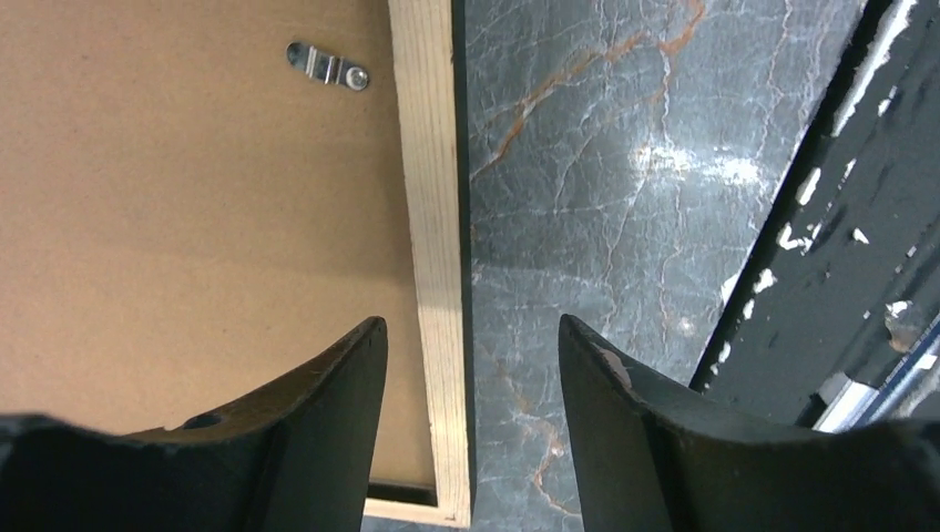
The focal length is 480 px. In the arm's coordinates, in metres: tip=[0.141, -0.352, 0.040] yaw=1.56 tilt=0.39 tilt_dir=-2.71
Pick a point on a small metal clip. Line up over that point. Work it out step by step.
Small metal clip: pixel (324, 67)
Where the gripper would land: (485, 278)
Offset right in the picture ≈ -0.042 m
Offset up in the picture ≈ 0.073 m
Picture right, in the arm's axes = (cos(yaw), sin(yaw)) = (cos(1.56), sin(1.56)) = (0.011, 1.000)
Picture up, in the arm's axes = (-sin(yaw), cos(yaw)) = (-1.000, 0.011)
Move = offset right * picture right + offset up * picture up = -0.042 * (0.011, 1.000) + 0.073 * (-1.000, 0.011) = (-0.073, -0.041) m
Goal = tip + move = (0.141, -0.352) + (-0.073, -0.041) = (0.068, -0.393) m
Distance to move = sqrt((-0.073)^2 + (-0.041)^2) = 0.084 m
Already lined up (within 0.02 m)? 0.084 >= 0.02, so no
